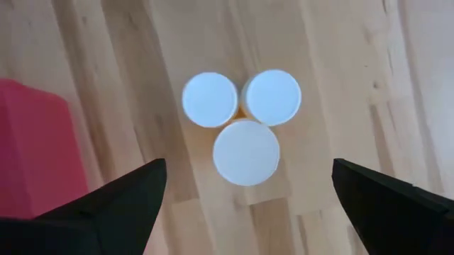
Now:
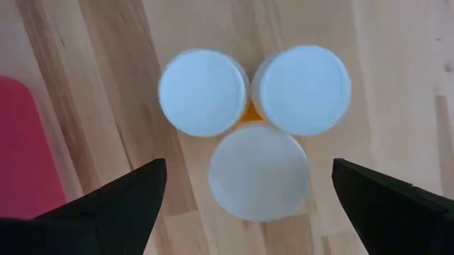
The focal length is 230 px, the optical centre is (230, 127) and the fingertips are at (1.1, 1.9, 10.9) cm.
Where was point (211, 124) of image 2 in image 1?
[215, 119]
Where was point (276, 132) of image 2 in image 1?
[257, 125]
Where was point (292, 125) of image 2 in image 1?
[267, 119]
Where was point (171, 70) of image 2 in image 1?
[190, 85]
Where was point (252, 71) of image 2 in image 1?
[241, 86]
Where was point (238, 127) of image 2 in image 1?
[232, 122]
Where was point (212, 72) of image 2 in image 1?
[217, 86]
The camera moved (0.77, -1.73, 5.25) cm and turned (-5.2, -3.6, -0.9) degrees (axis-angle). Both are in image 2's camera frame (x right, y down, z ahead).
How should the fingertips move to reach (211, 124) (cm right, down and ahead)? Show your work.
Same point in image 1: (215, 119)
Lens distortion: small
Without the rotation = (215, 119) rotated by (5.2, 3.6, 0.9) degrees = (230, 98)
Disparity in y = 98 - 124 = -26 px
Pixels from centre = 98 - 127 = -29 px
Depth = (focal length * move down - pixels from centre * move ahead) / disparity = (230 * (-1.73) - (-29) * 5.25) / (-26) = (-397.9 - (-152.25)) / (-26) = -245.65 / (-26) = 9.4 cm
Right of the camera = (x - centre x) * depth / focal length = (211 - 230) * 9.4 / 230 = -0.8 cm
Down from the camera = (y - centre y) * depth / focal length = (124 - 127) * 9.4 / 230 = -0.1 cm
Offset = (right, down, depth) - fingertips = (-0.8, -0.1, 9.4) - (1.1, 1.9, 10.9) = (-1.9, -2.0, -1.5) cm
Between the fingers? no
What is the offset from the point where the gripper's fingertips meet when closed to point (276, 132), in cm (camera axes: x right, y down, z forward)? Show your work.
Same point in image 1: (257, 125)
Lens distortion: small
Without the rotation = (257, 125) rotated by (5.2, 3.6, 0.9) degrees = (272, 104)
Disparity in y = 104 - 132 = -28 px
Pixels from centre = 104 - 127 = -23 px
Depth = (focal length * move down - pixels from centre * move ahead) / disparity = (230 * (-1.73) - (-23) * 5.25) / (-28) = (-397.9 - (-120.75)) / (-28) = -277.15 / (-28) = 9.9 cm
Right of the camera = (x - centre x) * depth / focal length = (276 - 230) * 9.9 / 230 = 2.0 cm
Down from the camera = (y - centre y) * depth / focal length = (132 - 127) * 9.9 / 230 = 0.2 cm
Offset = (right, down, depth) - fingertips = (2.0, 0.2, 9.9) - (1.1, 1.9, 10.9) = (0.9, -1.7, -1.0) cm
Between the fingers? no
